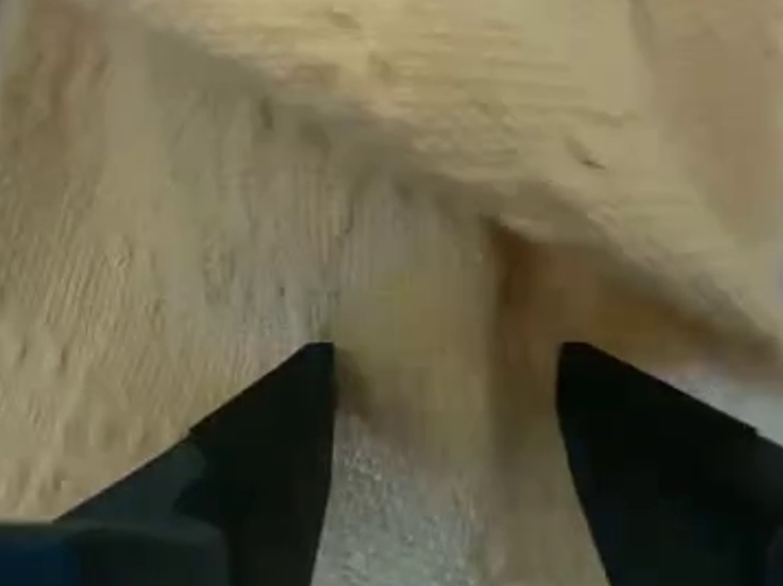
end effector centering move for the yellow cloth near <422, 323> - left: 0 cm, up: 1 cm
